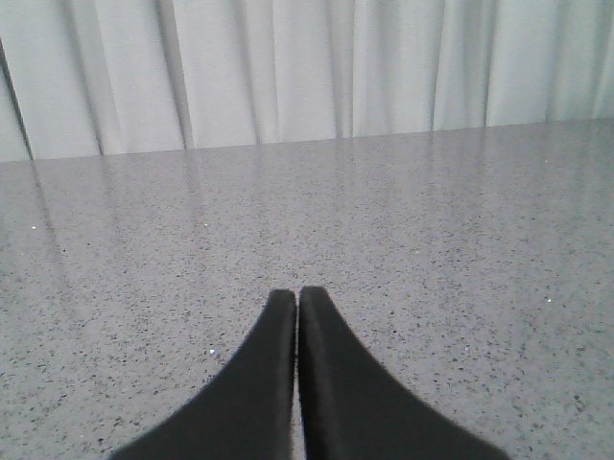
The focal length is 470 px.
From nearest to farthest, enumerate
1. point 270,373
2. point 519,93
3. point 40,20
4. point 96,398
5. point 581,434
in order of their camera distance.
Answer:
1. point 270,373
2. point 581,434
3. point 96,398
4. point 40,20
5. point 519,93

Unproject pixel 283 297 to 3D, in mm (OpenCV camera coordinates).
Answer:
(-3, 21, 112)

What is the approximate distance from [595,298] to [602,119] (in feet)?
1.871

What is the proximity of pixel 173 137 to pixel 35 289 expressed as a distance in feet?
1.339

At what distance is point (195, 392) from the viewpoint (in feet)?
0.865

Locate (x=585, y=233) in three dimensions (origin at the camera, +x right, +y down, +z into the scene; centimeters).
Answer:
(24.6, 2.0, 40.5)

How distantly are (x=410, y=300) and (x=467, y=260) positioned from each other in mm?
77

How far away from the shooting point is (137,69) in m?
0.703

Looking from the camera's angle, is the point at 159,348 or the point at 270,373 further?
the point at 159,348

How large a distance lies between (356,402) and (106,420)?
0.224 metres

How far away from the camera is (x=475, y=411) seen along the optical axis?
0.238m

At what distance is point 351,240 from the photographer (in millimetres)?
421

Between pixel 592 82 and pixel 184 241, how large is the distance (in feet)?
2.294

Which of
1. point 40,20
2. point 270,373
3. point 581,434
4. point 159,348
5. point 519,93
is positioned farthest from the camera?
point 519,93

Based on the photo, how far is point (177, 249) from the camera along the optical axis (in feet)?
1.403

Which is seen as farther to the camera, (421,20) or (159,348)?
(421,20)

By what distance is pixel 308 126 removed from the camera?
75.4cm

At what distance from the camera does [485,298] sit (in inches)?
12.80

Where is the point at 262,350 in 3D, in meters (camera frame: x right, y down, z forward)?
(-0.006, 0.026, 0.087)

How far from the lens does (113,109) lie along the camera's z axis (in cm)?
72.9

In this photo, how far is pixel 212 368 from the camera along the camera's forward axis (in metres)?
0.280

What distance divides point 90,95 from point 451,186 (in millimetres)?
541

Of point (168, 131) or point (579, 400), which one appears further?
point (168, 131)
